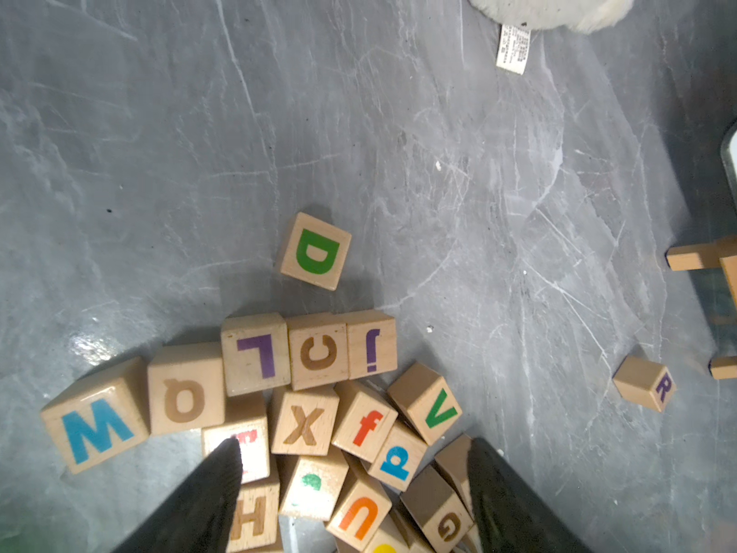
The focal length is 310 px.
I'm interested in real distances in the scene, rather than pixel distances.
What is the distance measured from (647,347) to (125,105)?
45.2 cm

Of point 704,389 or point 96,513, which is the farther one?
point 704,389

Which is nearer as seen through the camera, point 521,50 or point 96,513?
point 96,513

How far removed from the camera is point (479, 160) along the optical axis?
8.72 inches

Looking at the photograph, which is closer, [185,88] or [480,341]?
[185,88]

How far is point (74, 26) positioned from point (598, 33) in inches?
13.89

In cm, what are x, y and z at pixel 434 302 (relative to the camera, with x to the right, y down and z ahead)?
(4.5, 1.7, 21.4)

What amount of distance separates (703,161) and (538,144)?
0.776 feet

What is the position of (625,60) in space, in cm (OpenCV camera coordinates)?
(22.3, -17.6, 27.5)

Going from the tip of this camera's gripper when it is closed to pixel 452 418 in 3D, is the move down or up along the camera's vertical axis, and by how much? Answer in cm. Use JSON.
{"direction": "down", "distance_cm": 3.0}

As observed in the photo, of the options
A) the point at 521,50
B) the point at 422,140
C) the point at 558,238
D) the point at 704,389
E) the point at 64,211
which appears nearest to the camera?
the point at 64,211

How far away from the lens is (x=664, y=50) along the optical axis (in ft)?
0.968

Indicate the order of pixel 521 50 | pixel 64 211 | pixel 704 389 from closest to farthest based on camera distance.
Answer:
pixel 64 211 < pixel 521 50 < pixel 704 389

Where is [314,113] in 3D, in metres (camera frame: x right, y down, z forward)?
(-0.031, -0.087, 0.175)

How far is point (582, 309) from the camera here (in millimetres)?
274

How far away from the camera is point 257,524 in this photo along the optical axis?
0.146 m

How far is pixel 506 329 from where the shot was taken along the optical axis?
24.1cm

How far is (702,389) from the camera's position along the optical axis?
14.24 inches

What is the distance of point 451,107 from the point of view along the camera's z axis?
21.0cm

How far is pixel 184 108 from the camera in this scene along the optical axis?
15.1cm

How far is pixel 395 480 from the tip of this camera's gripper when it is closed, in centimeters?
10.2

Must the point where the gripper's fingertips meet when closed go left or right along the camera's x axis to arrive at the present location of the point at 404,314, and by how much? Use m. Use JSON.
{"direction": "right", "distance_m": 0.026}

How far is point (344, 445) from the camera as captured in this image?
0.163m

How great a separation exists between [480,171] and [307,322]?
15.7 cm

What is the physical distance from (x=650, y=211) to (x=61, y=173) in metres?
0.440

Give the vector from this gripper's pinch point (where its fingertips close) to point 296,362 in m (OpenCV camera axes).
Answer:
(-0.033, -0.012, 0.055)

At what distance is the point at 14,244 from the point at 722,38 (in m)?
0.597
